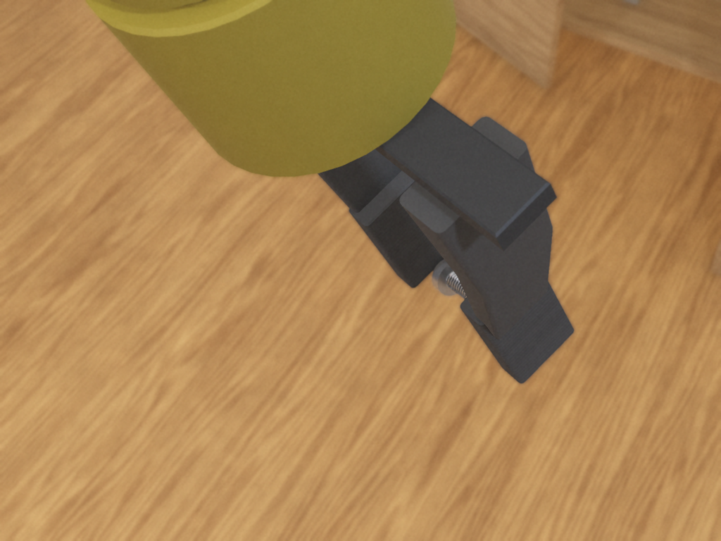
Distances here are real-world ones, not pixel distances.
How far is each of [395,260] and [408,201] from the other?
0.359 ft

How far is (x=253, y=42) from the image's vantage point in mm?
198

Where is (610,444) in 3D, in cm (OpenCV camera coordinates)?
(30.4, 21.1, 141.2)

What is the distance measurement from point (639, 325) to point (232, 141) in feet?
4.522

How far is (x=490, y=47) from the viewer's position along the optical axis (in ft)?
6.448

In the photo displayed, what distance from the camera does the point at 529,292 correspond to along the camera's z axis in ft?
0.931

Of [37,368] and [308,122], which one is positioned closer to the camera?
[308,122]

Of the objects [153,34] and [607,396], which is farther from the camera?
[607,396]

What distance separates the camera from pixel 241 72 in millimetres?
204

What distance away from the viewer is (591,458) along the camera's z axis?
139.7 cm

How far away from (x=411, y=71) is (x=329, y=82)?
0.063 feet

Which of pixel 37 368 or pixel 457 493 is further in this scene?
pixel 37 368

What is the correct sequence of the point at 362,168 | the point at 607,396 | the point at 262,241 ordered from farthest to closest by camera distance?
the point at 262,241 → the point at 607,396 → the point at 362,168

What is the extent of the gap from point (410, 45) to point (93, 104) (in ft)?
5.640

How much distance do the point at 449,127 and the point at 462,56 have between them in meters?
1.768

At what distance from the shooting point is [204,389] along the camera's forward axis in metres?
1.470

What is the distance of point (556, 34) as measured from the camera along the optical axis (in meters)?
1.816

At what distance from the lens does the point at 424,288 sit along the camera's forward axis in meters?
1.589

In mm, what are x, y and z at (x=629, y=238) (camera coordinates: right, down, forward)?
(383, -46, 1656)

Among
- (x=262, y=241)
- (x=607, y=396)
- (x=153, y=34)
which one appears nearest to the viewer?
(x=153, y=34)

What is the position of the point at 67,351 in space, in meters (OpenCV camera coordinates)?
(-0.382, 0.106, 1.512)

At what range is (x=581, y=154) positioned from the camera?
1.781 metres
